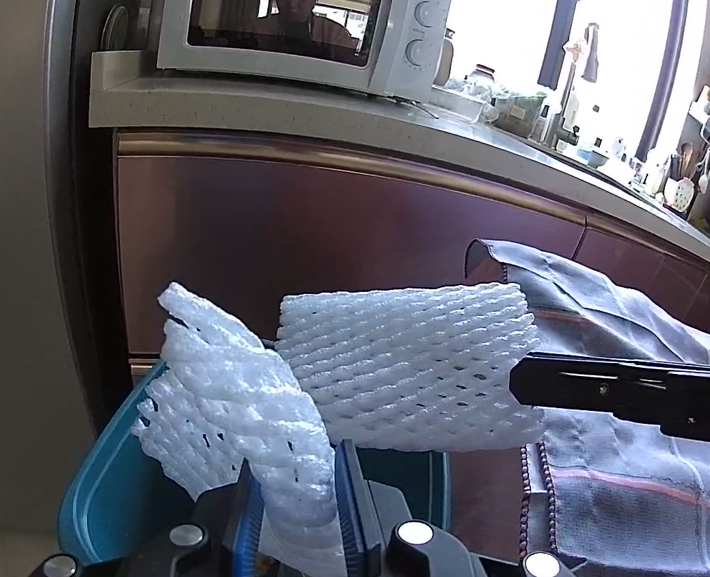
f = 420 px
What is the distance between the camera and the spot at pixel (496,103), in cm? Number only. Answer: 104.0
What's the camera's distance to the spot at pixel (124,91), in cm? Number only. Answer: 35.9
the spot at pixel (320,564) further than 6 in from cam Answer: No.
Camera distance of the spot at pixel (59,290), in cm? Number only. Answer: 35.9
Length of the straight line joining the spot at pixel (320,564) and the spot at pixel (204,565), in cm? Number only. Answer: 6.0
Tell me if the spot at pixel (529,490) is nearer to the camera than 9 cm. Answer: No.
